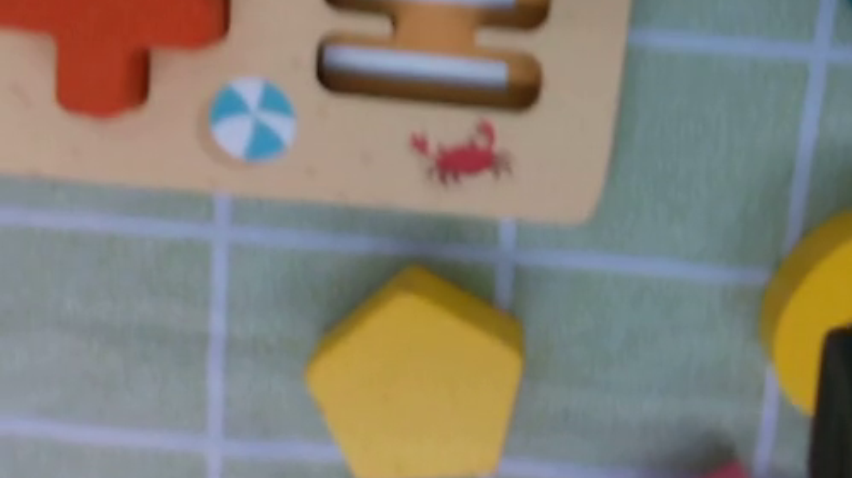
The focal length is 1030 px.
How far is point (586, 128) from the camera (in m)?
0.161
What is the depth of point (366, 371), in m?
0.164
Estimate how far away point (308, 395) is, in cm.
17.6
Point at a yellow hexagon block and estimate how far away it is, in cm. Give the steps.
Location: (415, 378)
Edges: (315, 354), (513, 408)
Apparent size = sqrt((513 - 315)^2 + (408 - 354)^2) = 205 px
Physical size: about 3.3 cm
Depth = focal length * physical size / apparent size = 1030 * 3.3 / 205 = 16.6 cm
